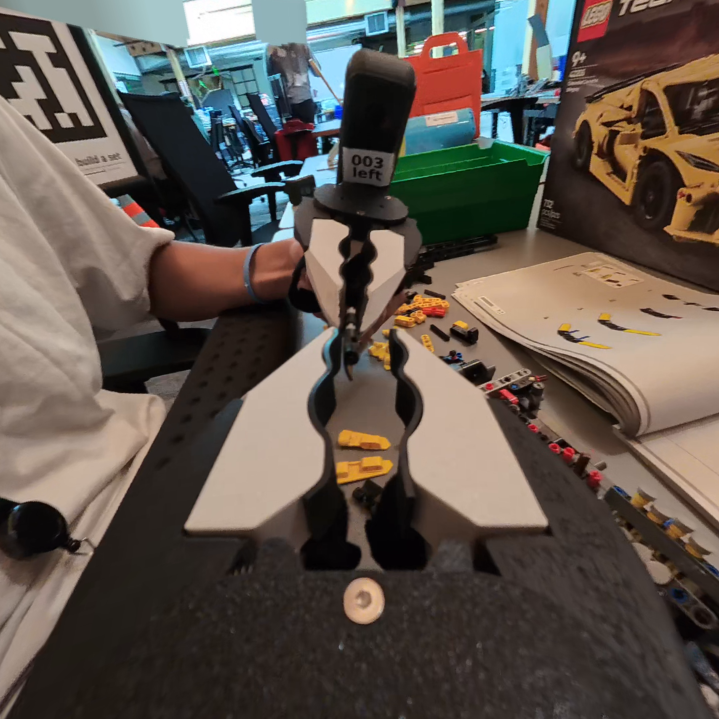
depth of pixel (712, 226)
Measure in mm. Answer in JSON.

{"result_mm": 318}

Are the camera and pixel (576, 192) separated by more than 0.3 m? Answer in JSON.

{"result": true}

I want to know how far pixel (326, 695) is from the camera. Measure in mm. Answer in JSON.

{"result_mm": 40}

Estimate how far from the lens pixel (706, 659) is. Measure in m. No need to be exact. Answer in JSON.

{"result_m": 0.12}

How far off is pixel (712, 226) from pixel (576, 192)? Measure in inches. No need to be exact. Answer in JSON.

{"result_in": 7}

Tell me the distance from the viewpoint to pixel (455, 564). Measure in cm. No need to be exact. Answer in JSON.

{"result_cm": 6}

